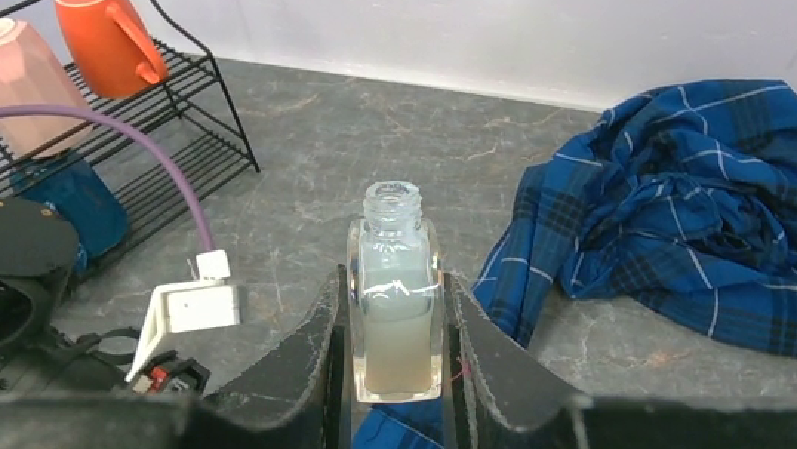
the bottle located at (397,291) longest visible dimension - 5.1 cm
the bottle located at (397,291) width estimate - 1.9 cm
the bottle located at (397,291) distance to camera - 11.8 cm
